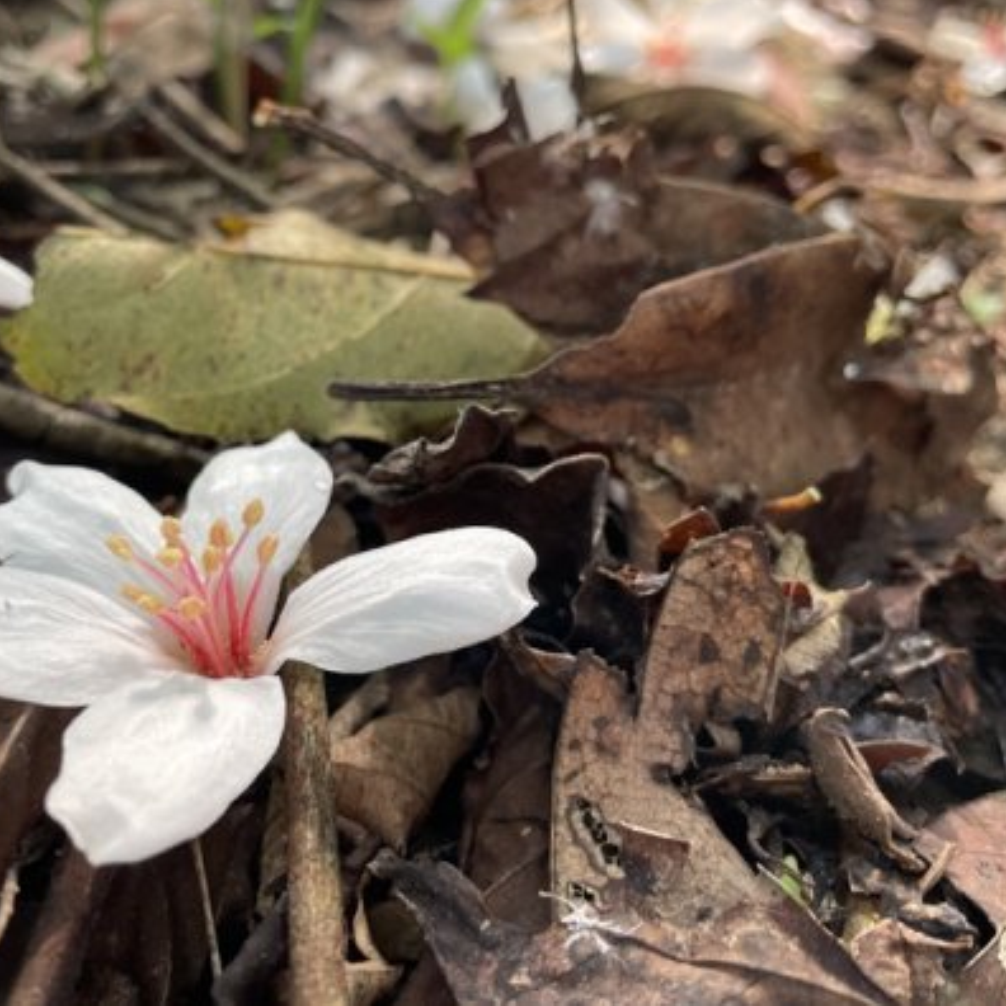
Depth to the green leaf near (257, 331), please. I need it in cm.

18.4 cm.

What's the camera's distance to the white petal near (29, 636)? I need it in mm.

146 mm.

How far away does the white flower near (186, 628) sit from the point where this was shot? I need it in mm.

152 mm.

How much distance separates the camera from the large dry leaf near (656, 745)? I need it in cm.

15.2 cm.

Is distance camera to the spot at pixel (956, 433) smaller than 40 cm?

Yes.

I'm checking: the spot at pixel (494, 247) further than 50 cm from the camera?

No.

